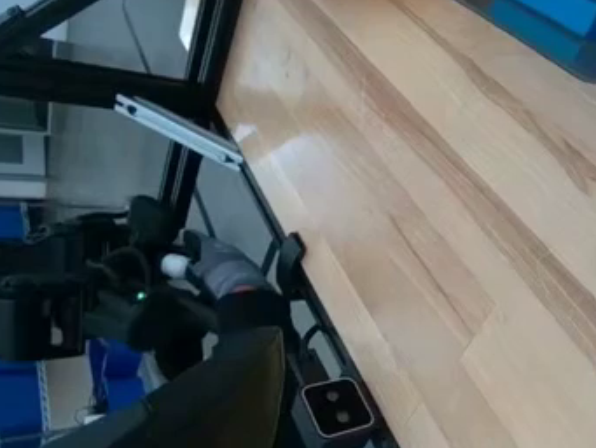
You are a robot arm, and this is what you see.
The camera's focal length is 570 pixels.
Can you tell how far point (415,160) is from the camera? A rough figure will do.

Looks like 36cm.

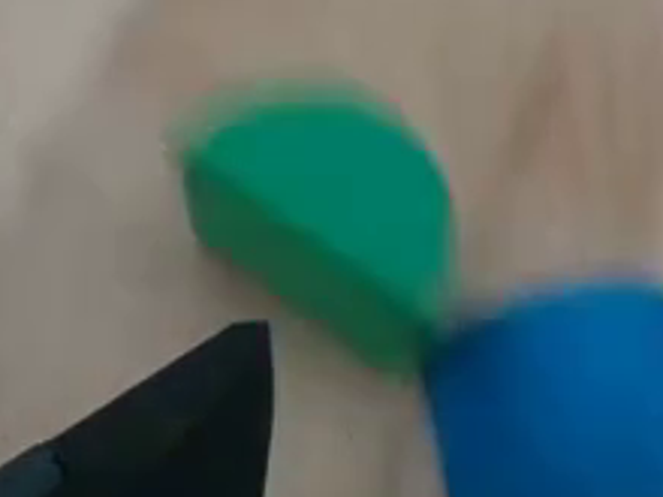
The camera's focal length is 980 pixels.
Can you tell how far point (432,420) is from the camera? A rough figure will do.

Looks like 14cm.

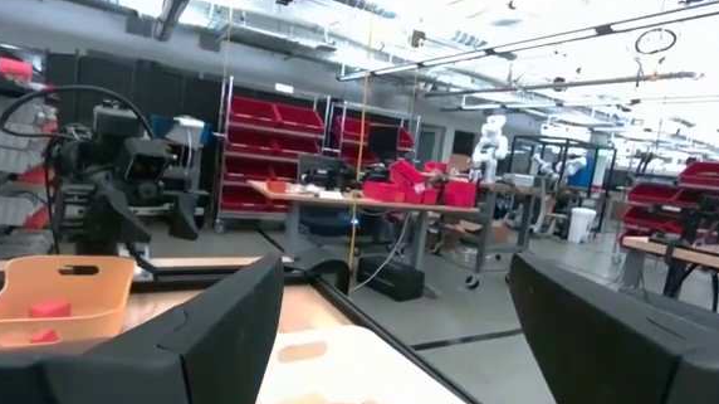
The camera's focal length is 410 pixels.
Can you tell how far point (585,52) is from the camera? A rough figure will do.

Looks like 504cm.

